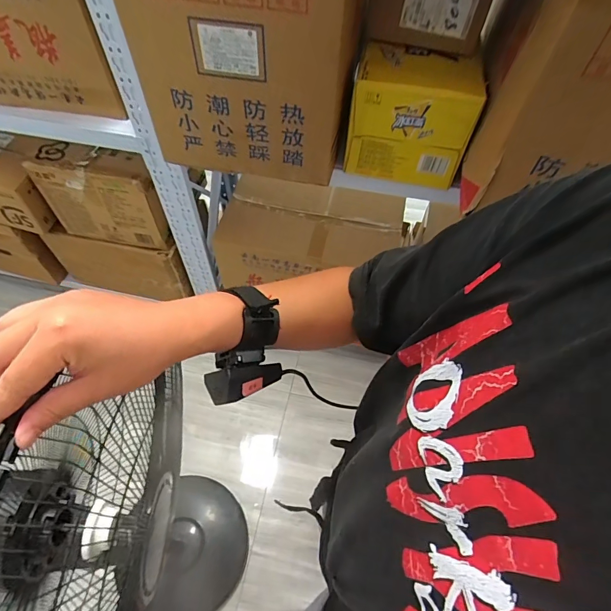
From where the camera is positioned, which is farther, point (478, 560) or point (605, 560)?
point (478, 560)

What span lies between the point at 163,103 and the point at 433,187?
58.8cm

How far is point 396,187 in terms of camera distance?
90.1cm

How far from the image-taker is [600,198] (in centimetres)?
23.1

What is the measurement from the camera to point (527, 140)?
0.658 metres

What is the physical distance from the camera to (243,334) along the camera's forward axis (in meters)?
0.331

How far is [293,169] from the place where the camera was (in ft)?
2.766

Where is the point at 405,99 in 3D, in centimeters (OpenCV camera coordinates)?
(18.7, -38.4, 73.5)

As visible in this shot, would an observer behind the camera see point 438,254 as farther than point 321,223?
No

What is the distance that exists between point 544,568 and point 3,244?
5.771ft

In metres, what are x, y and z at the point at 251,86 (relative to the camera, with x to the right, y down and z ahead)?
(-0.095, -0.387, 0.694)

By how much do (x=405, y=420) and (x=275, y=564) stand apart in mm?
1171

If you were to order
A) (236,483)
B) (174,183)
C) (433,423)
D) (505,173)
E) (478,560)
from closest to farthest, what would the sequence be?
(478,560)
(433,423)
(505,173)
(174,183)
(236,483)

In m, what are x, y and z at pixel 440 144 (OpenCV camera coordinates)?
(0.273, -0.324, 0.795)

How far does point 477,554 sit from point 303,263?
3.242 ft

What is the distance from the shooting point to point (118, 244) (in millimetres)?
1328

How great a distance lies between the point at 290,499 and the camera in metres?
1.328

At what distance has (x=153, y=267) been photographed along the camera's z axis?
1.363 meters

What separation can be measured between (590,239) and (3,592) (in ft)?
1.881

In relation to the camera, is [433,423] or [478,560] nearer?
[478,560]

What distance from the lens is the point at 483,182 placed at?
74.6 centimetres

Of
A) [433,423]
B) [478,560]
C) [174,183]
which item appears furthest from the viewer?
[174,183]

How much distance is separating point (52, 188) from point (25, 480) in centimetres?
103.5
